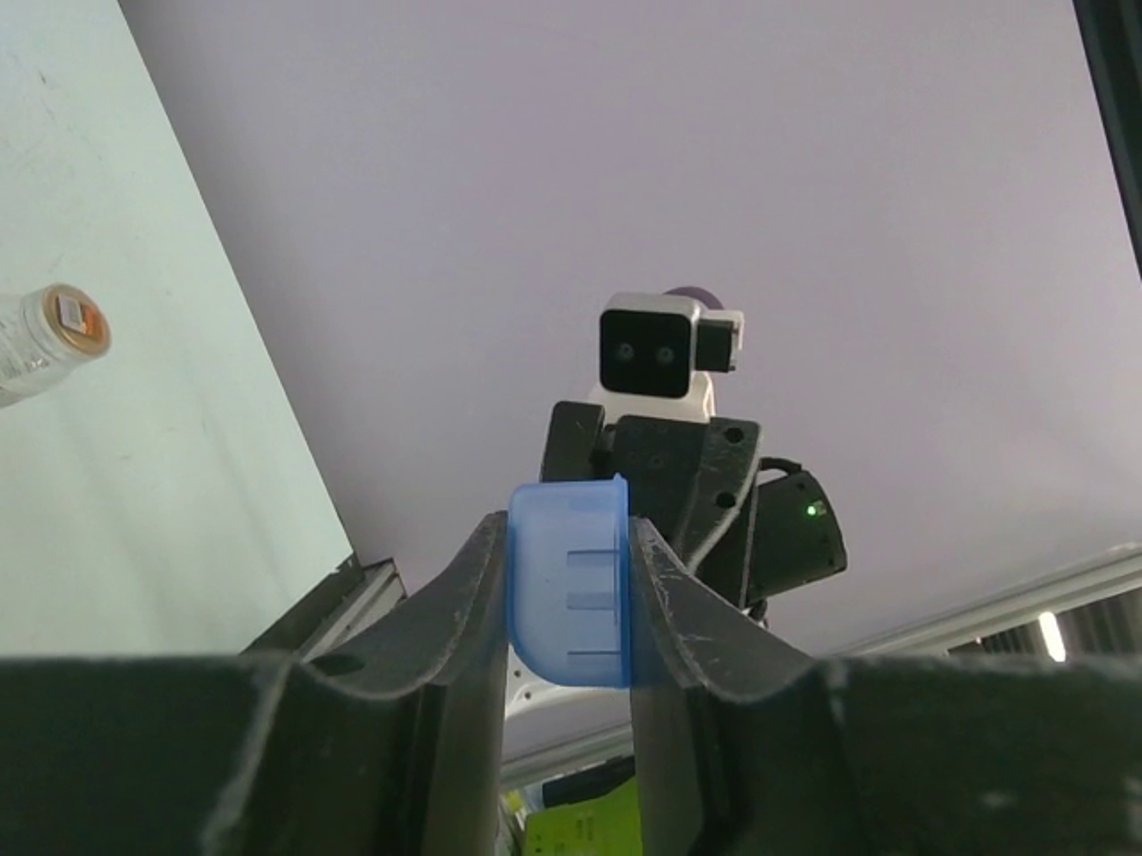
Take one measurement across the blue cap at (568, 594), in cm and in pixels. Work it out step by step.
Physical size ≈ 3.7 cm
Endpoints: (567, 483), (569, 686)
Apparent size = √((569 − 567)² + (686 − 483)²) = 203 px
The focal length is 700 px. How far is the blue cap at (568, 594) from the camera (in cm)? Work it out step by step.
Distance from the camera = focal length × physical size / apparent size = 700 × 3.7 / 203 = 12.8 cm
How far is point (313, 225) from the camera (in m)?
0.785
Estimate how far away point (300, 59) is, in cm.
76.1
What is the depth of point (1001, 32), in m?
0.725
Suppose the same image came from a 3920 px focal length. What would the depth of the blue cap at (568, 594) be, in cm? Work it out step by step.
Distance from the camera = focal length × physical size / apparent size = 3920 × 3.7 / 203 = 71.4 cm
